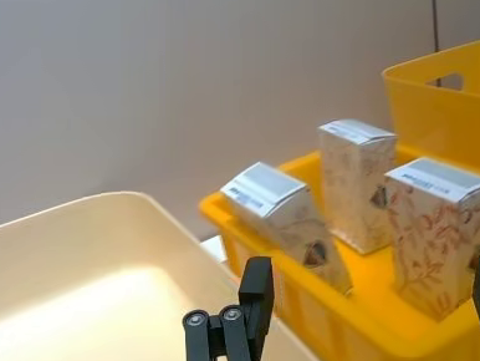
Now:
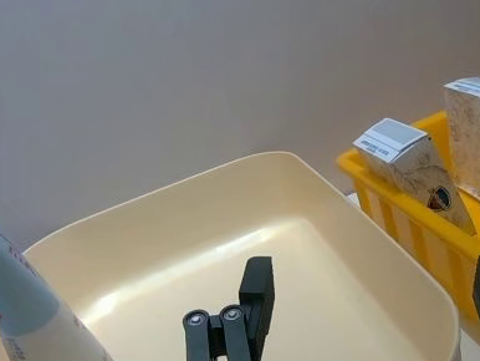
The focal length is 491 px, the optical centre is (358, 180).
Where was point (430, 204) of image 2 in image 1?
[306, 260]
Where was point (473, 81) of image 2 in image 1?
[349, 124]
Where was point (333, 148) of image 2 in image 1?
[193, 192]
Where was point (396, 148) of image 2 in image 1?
[271, 201]
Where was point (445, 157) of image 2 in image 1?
[319, 203]
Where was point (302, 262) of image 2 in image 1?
[156, 322]
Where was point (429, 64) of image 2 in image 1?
[301, 100]
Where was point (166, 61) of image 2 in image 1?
out of view
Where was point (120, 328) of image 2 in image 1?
out of view
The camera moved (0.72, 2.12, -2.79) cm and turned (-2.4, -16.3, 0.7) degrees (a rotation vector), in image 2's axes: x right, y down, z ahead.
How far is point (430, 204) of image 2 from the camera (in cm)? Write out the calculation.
Same point in image 1: (306, 260)
Lens distortion: small
With the camera's turn undone = (306, 260) rotated by (2.4, 16.3, -0.7) degrees = (448, 239)
Parallax in y = 239 - 204 = 35 px
Pixels from centre = 239 - 180 = 59 px
Depth = (focal length * move down - pixels from centre * move ahead) / parallax = (491 * 2.12 - 59 * (-2.79)) / 35 = (1040.92 - (-164.61)) / 35 = 1205.53 / 35 = 34.4 cm
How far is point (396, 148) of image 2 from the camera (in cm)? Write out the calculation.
Same point in image 1: (271, 201)
Lens distortion: small
With the camera's turn undone = (271, 201) rotated by (2.4, 16.3, -0.7) degrees = (412, 180)
Parallax in y = 180 - 148 = 32 px
Pixels from centre = 180 - 180 = 0 px
Depth = (focal length * move down - pixels from centre * move ahead) / parallax = (491 * 2.12 - 0 * (-2.79)) / 32 = (1040.92 - 0) / 32 = 1040.92 / 32 = 32.5 cm
